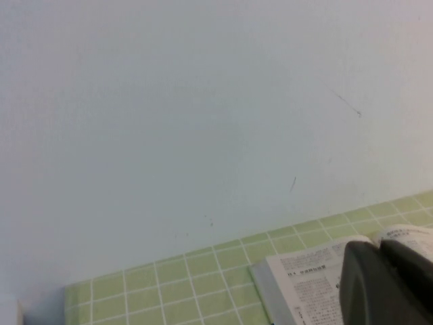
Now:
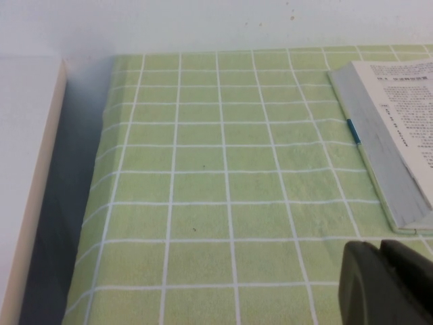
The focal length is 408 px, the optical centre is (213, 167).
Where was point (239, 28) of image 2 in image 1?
[169, 241]
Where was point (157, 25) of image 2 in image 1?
[100, 255]
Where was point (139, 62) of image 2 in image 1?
[88, 291]
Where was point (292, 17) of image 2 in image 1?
[211, 224]
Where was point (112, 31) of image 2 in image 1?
[60, 269]
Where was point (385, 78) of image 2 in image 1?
[294, 273]
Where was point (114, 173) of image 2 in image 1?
out of view
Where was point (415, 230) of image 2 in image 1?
out of view
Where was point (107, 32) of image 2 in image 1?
[56, 271]
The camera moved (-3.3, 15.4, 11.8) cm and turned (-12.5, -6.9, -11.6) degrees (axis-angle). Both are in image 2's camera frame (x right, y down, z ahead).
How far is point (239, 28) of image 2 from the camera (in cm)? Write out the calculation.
In image 1: (169, 241)
Lens distortion: small
Without the rotation = (169, 241) rotated by (12.5, 6.9, 11.6) degrees = (214, 146)
Parallax in y = 146 - 28 = 118 px
Pixels from centre = 146 - 167 = -21 px
Depth = (focal length · move down - pixels from centre · move ahead) / parallax = (408 · 15.4 - (-21) · 11.8) / 118 = (6283.2 - (-247.8)) / 118 = 6531 / 118 = 55.3 cm
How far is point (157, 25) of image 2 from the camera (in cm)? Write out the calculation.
In image 1: (100, 255)
Lens distortion: small
Without the rotation = (100, 255) rotated by (12.5, 6.9, 11.6) degrees = (147, 146)
Parallax in y = 146 - 25 = 121 px
Pixels from centre = 146 - 167 = -21 px
Depth = (focal length · move down - pixels from centre · move ahead) / parallax = (408 · 15.4 - (-21) · 11.8) / 121 = (6283.2 - (-247.8)) / 121 = 6531 / 121 = 54.0 cm
